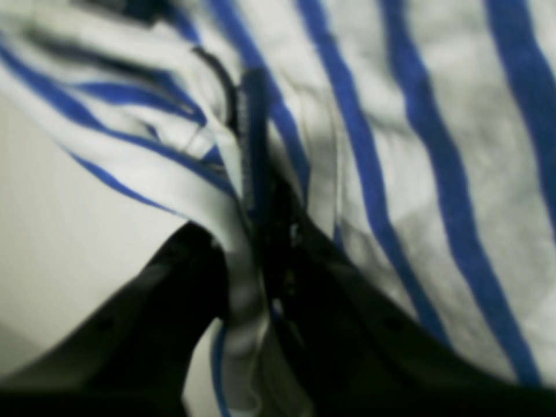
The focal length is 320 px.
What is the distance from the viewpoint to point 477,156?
0.117 m

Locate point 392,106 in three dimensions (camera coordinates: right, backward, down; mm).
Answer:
(40, -116, -36)

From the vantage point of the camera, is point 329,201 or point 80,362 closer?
point 80,362

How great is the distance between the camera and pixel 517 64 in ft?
0.344

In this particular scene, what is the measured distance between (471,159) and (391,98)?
0.117ft

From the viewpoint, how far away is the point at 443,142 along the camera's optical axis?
0.386 ft

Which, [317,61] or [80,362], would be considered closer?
[80,362]

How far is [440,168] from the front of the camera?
12.1cm

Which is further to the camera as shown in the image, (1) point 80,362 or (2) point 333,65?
(2) point 333,65

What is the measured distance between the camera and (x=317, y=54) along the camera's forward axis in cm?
11.2

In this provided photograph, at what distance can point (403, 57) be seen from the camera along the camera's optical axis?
10.9 centimetres

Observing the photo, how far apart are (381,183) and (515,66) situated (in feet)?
0.177

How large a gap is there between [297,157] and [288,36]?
4.3 centimetres

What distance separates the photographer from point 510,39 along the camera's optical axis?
102 millimetres

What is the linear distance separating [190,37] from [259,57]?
0.94 inches

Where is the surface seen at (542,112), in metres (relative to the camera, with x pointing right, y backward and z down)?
(0.085, -0.108, -0.031)

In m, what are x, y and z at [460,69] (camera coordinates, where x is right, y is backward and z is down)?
(0.059, -0.108, -0.045)

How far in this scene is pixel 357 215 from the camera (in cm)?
13.4

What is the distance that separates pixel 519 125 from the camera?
0.364 ft
